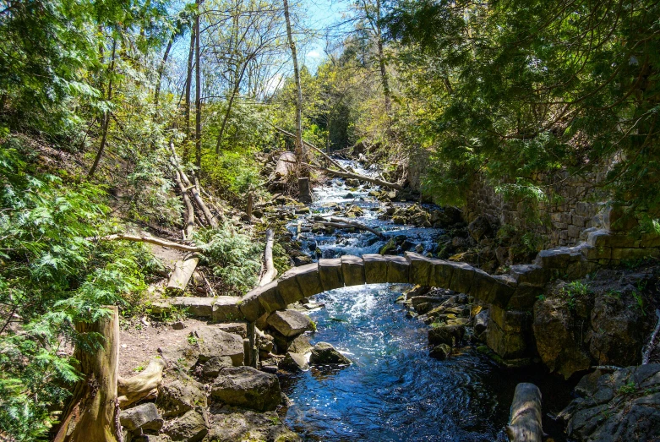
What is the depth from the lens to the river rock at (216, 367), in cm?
524.2
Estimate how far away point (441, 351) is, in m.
7.12
